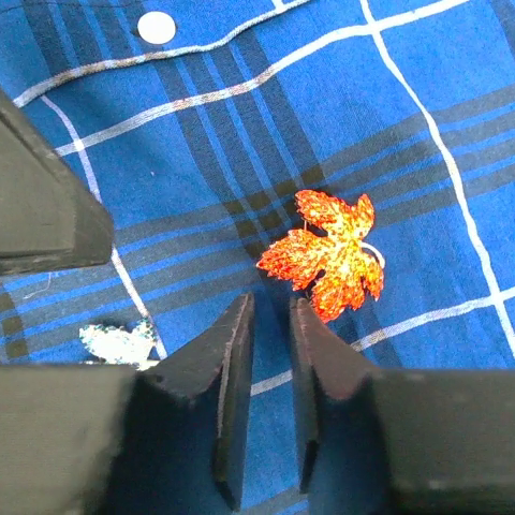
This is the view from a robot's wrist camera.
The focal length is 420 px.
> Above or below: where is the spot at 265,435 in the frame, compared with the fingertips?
below
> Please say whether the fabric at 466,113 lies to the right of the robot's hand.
yes
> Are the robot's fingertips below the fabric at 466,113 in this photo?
yes
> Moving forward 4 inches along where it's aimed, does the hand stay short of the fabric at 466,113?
no
